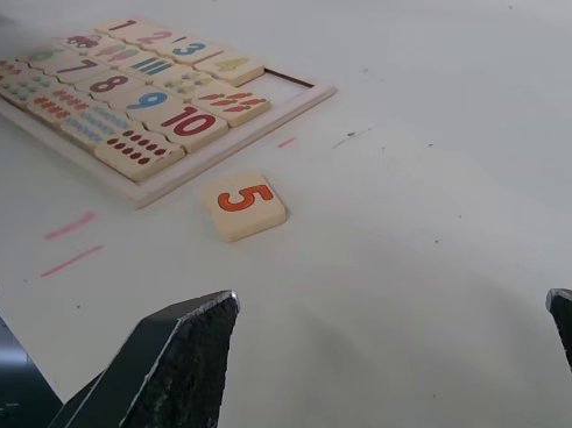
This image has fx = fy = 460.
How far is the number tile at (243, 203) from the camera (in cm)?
18.1
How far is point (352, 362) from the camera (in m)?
0.136
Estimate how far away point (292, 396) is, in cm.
12.9
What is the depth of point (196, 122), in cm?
22.6
